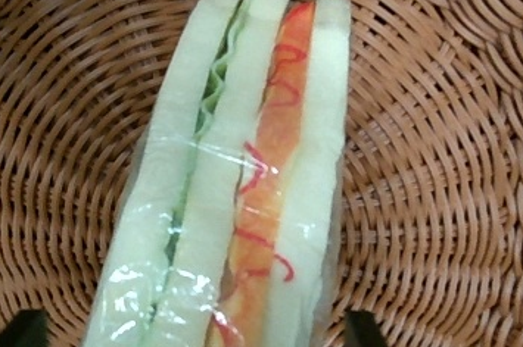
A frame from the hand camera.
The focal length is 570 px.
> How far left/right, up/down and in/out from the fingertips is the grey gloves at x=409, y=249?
This photo doesn't show any grey gloves.
> At which pixel can you see the sandwich, and how far away, in m?
x=226, y=268, 0.131 m
